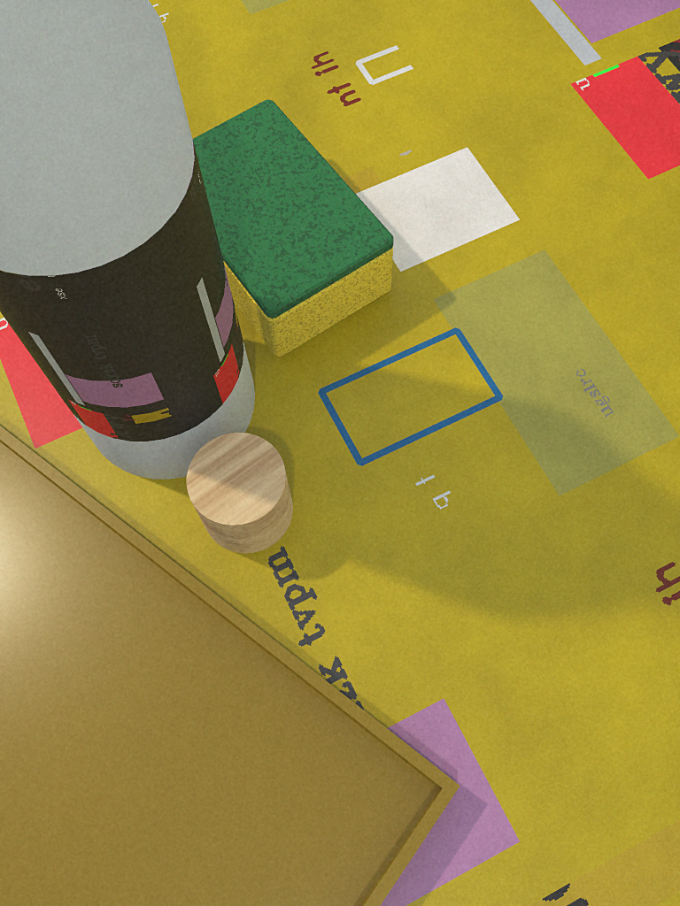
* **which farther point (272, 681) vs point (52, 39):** point (272, 681)
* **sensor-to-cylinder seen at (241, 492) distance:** 330 millimetres
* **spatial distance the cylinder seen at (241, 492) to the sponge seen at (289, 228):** 121 millimetres
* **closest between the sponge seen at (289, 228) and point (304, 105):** the sponge seen at (289, 228)
